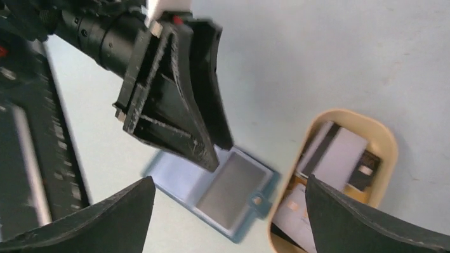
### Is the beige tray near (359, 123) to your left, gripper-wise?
no

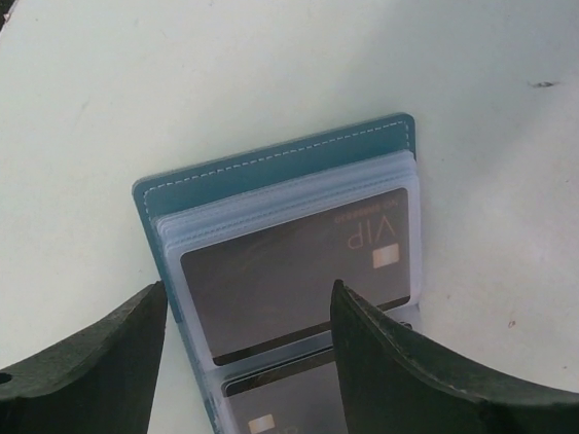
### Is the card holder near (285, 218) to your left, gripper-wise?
no

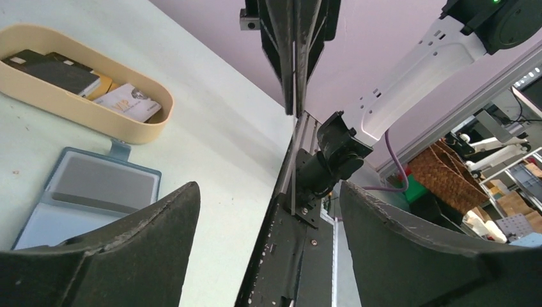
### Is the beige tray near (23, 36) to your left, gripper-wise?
yes

